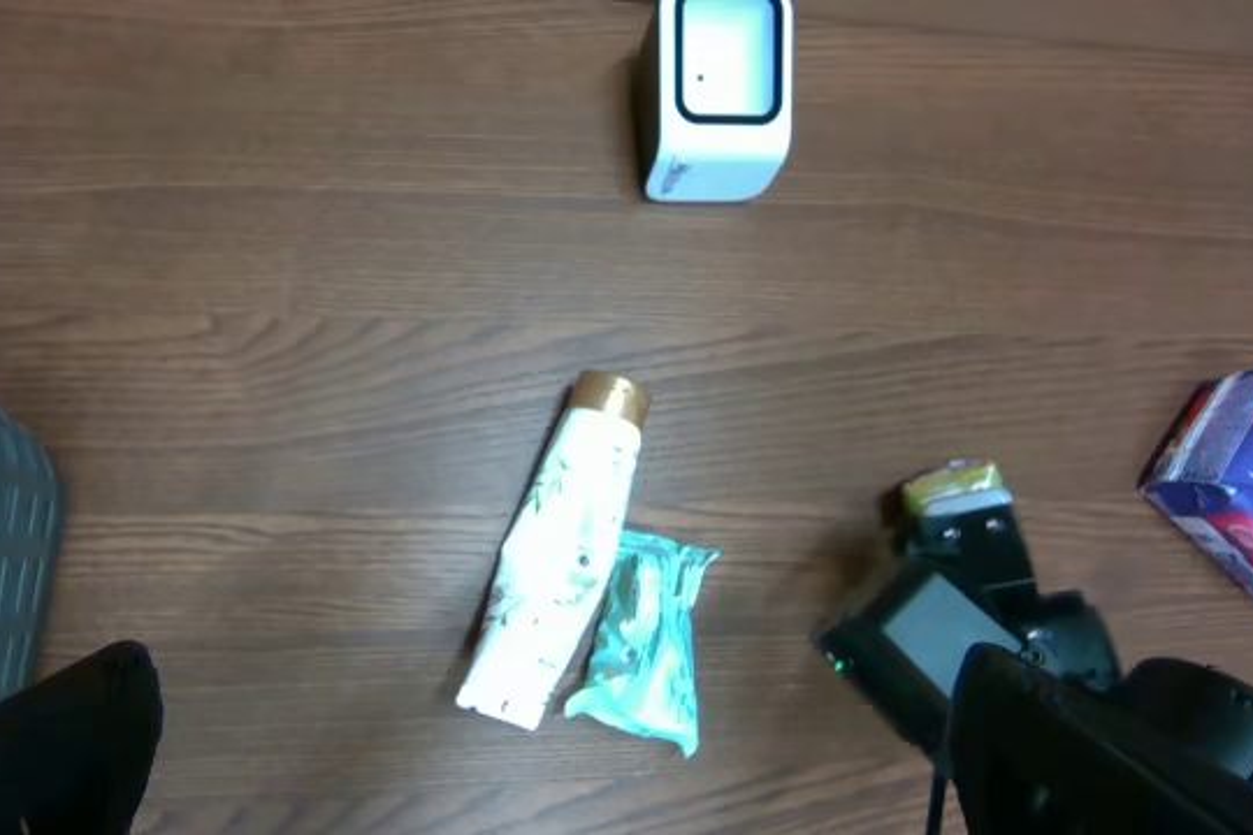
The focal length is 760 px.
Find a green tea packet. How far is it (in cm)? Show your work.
Location: (639, 694)
Edges: (629, 731), (691, 546)
Size in pixels = √((691 - 629)² + (731 - 546)²) = 195 px
True size ≈ 11.4 cm
Distance from the camera = focal length · true size / size in pixels = 760 · 11.4 / 195 = 44.4 cm
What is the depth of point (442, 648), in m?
0.448
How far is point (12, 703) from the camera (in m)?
0.076
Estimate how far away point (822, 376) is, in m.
0.522
